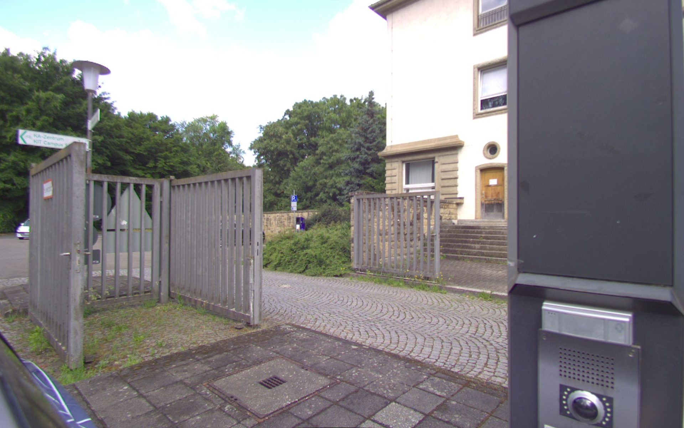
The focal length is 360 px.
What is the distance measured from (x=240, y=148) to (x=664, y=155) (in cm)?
6922

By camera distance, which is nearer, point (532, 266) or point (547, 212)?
point (532, 266)

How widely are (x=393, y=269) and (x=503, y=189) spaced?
7.60 m

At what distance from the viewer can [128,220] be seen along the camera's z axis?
6.06 m

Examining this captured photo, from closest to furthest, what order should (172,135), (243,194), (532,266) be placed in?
(243,194), (532,266), (172,135)

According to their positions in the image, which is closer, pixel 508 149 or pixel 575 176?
pixel 575 176

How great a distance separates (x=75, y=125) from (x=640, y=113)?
46.5 m

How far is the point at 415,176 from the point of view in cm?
1770

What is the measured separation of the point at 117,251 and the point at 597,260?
1129 cm

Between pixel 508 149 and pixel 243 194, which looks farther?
pixel 508 149

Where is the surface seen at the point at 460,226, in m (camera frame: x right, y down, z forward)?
(4.74, 0.51, 13.60)

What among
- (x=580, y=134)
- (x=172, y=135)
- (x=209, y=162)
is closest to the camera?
(x=580, y=134)

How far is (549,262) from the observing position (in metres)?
10.1

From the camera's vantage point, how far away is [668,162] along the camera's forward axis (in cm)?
1104

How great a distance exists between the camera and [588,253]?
9933mm

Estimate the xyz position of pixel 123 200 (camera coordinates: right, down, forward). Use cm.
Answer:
(-362, -20, 603)

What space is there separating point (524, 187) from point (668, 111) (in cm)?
458

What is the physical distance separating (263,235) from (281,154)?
160ft

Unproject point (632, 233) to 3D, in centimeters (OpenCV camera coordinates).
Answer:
(843, 57, 1012)

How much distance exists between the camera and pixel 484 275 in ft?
31.0

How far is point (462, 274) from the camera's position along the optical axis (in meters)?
9.75

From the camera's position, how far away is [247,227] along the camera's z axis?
495 centimetres

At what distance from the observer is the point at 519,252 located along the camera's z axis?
1109cm
